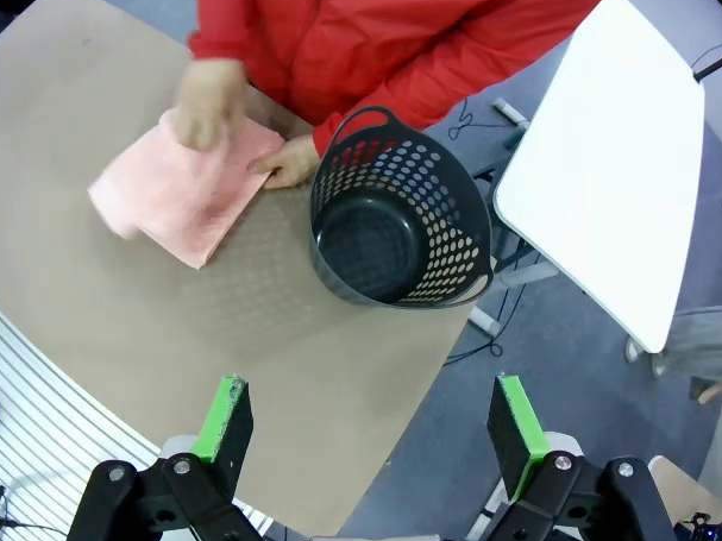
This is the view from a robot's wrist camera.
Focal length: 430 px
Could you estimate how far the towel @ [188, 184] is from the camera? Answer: 605 mm from the camera.
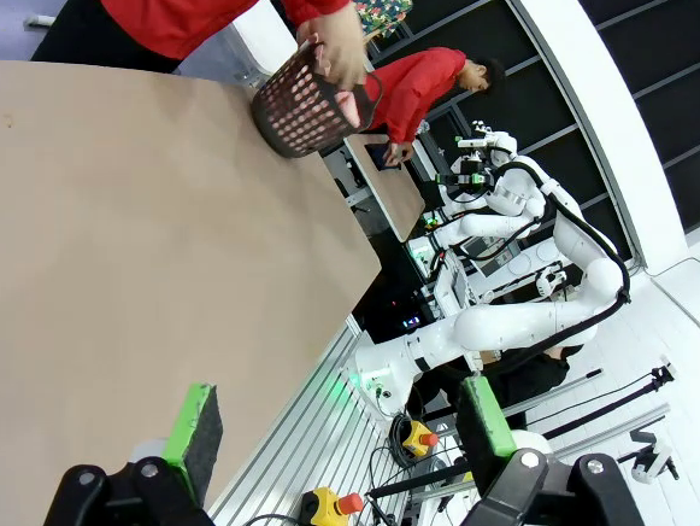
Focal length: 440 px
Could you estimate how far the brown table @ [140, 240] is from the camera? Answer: 501 mm from the camera.
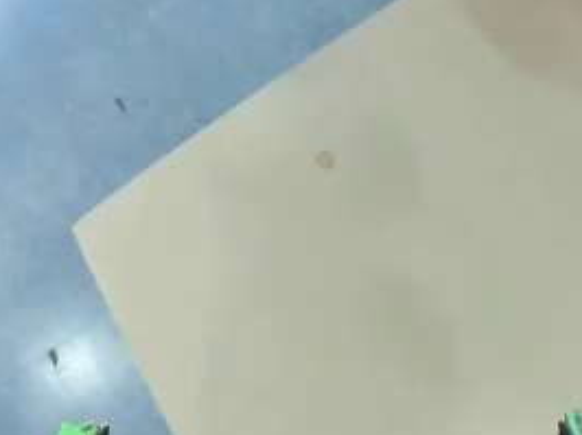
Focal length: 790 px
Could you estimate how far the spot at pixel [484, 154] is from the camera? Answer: 704 mm from the camera.
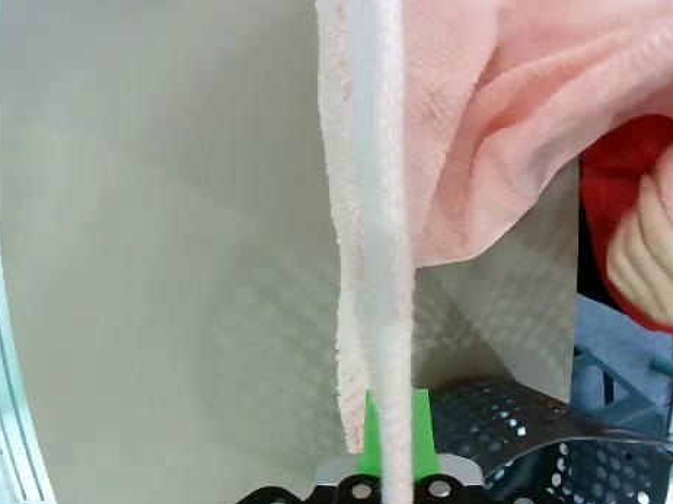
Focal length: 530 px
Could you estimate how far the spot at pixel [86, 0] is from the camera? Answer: 427 mm from the camera.
